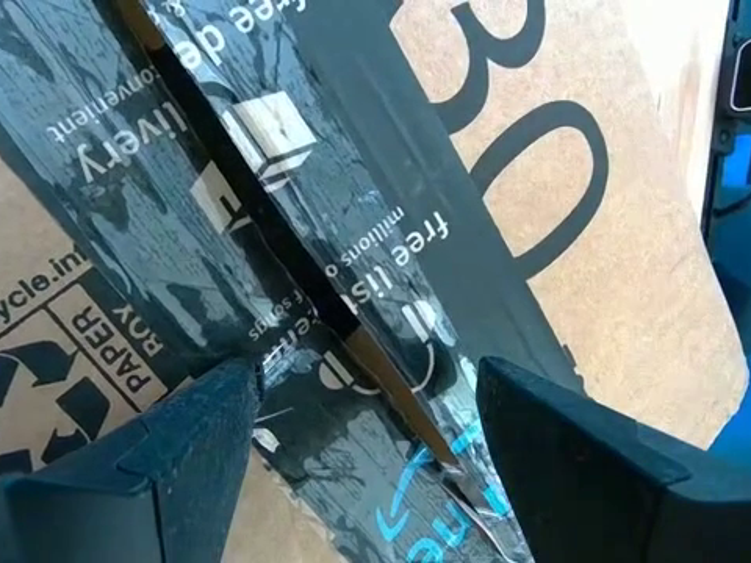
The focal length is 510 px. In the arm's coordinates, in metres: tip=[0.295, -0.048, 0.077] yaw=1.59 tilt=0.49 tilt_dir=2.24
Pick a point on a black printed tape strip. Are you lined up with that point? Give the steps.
Black printed tape strip: pixel (341, 208)
Going straight down, the gripper lands at: (335, 366)
Offset right in the picture ~ -0.003 m
Offset up in the picture ~ 0.035 m
Picture right, in the arm's axes = (cos(yaw), sin(yaw)) = (cos(1.59), sin(1.59)) = (-0.019, 1.000)
Picture up, in the arm's axes = (-sin(yaw), cos(yaw)) = (-1.000, -0.019)
Move = offset right * picture right + offset up * picture up = -0.003 * (-0.019, 1.000) + 0.035 * (-1.000, -0.019) = (-0.035, -0.004) m
New position = tip + move = (0.295, -0.048) + (-0.035, -0.004) = (0.260, -0.052) m
Distance to move = sqrt((-0.035)**2 + (-0.004)**2) = 0.035 m
Lined up (within 0.02 m)? 0.035 >= 0.02, so no
